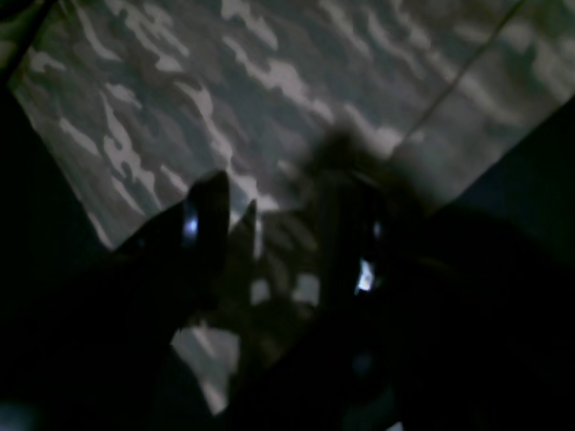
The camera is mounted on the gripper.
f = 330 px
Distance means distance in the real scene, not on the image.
| the point at (x=462, y=66) / the point at (x=11, y=67) distance | 37.5 centimetres |
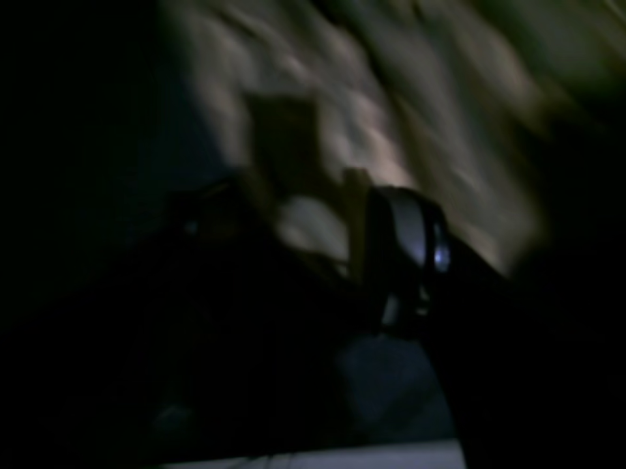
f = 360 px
| the point at (x=404, y=148) / the point at (x=439, y=436) distance | 13.2 centimetres |
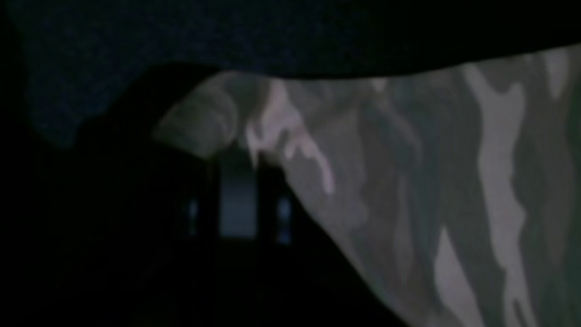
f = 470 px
| the point at (x=139, y=57) / the point at (x=287, y=54) distance | 4.3 centimetres |
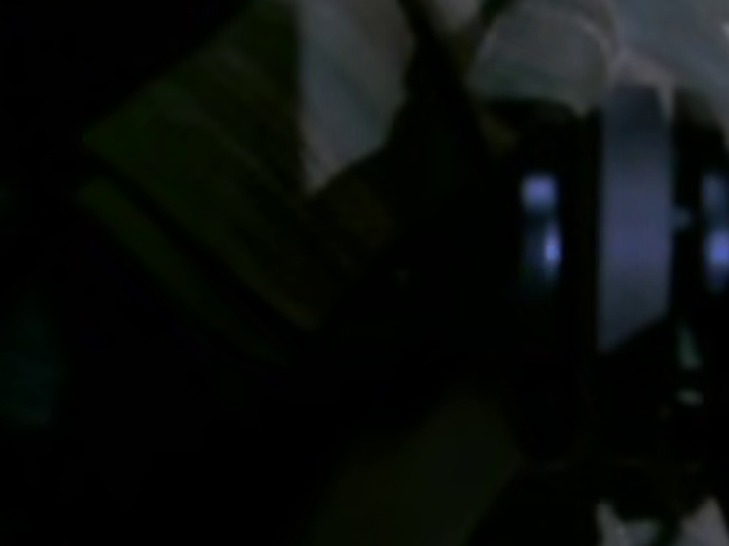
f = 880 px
| the point at (x=204, y=133) / the point at (x=324, y=105) distance | 1.9 centimetres |
